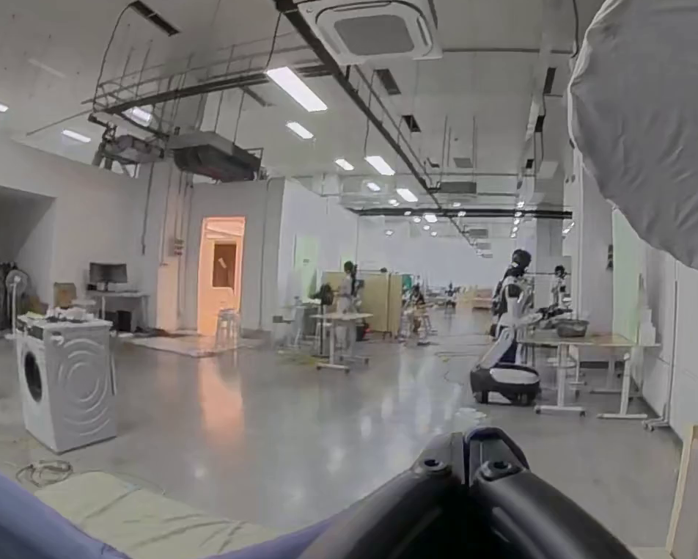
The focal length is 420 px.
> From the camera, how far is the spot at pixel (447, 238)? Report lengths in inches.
290 in
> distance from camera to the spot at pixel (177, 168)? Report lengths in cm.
785 cm
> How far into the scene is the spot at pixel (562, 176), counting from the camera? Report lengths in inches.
264 in
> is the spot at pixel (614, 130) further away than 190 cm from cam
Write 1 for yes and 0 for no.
0
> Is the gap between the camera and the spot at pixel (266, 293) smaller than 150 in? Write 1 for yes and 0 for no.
0
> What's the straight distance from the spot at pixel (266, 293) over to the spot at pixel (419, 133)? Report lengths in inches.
175 in
